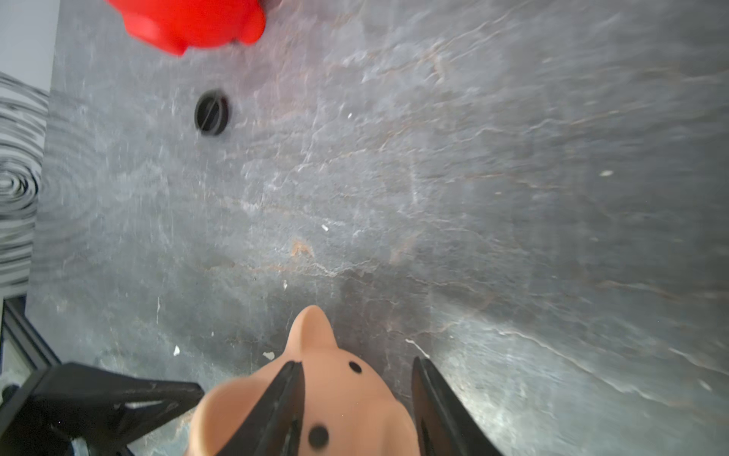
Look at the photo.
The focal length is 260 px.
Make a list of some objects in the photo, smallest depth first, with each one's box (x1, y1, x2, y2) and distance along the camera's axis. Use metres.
1. red piggy bank: [107, 0, 265, 56], 0.160 m
2. black round cap: [195, 89, 229, 136], 0.217 m

